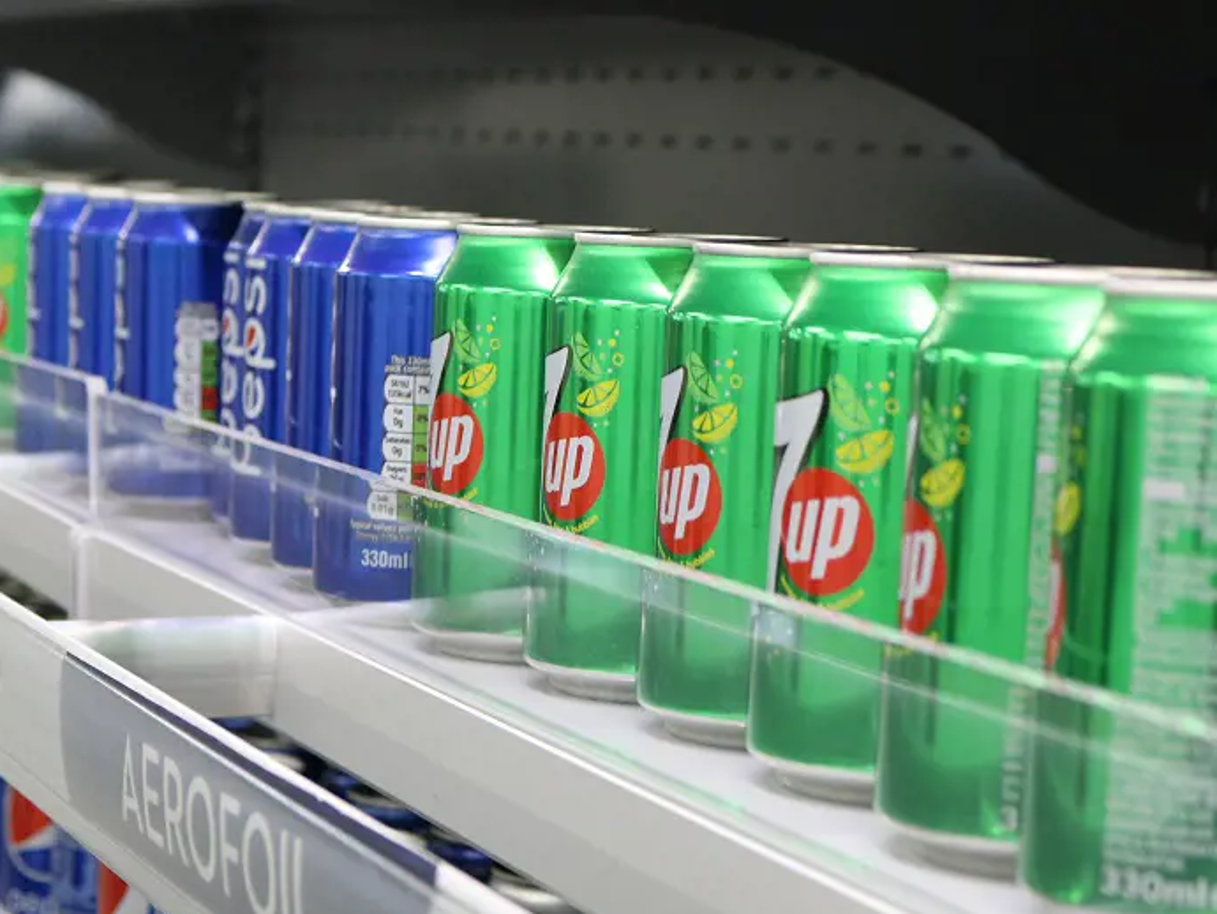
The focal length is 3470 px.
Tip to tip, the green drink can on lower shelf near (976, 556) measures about 12cm.
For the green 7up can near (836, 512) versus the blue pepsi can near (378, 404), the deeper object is the blue pepsi can.
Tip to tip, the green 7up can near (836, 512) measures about 12cm.
